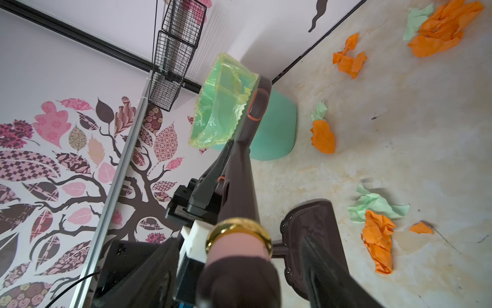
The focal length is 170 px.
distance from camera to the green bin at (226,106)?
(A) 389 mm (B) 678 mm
A
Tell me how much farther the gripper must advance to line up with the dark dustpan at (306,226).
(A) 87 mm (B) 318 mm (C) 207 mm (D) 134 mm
C
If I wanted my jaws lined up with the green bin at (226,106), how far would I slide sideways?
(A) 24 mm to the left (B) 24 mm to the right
A
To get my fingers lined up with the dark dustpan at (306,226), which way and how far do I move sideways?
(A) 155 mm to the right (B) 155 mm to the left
A
